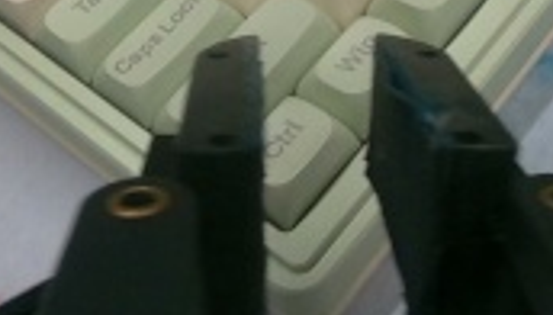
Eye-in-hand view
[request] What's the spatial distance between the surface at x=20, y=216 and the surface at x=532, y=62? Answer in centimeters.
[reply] approx. 12.4 centimeters
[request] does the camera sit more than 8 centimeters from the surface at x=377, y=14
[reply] yes
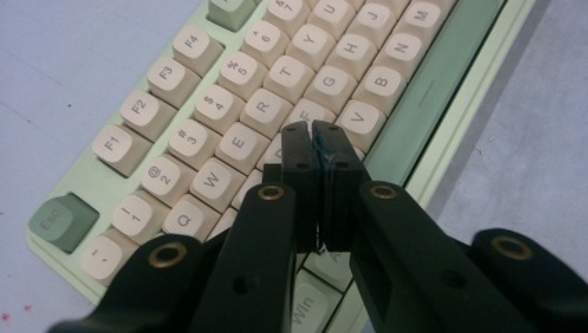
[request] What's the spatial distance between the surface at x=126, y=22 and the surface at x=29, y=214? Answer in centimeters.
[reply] approx. 13.4 centimeters
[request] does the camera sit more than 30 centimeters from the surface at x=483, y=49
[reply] no
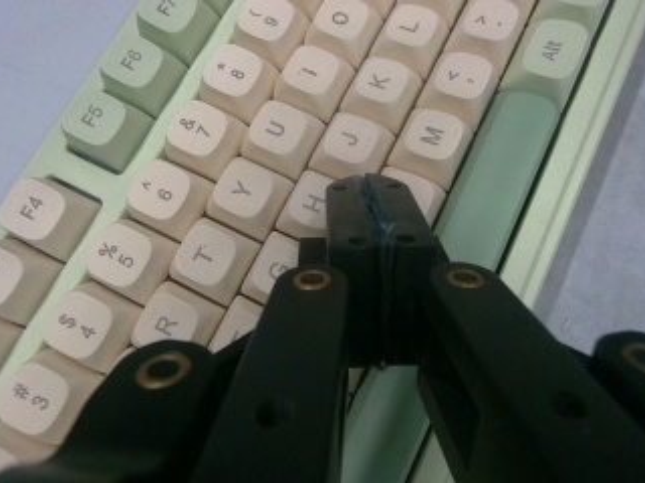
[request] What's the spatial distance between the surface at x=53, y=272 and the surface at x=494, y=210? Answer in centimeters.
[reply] approx. 11.3 centimeters
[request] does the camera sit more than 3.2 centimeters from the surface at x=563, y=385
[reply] yes
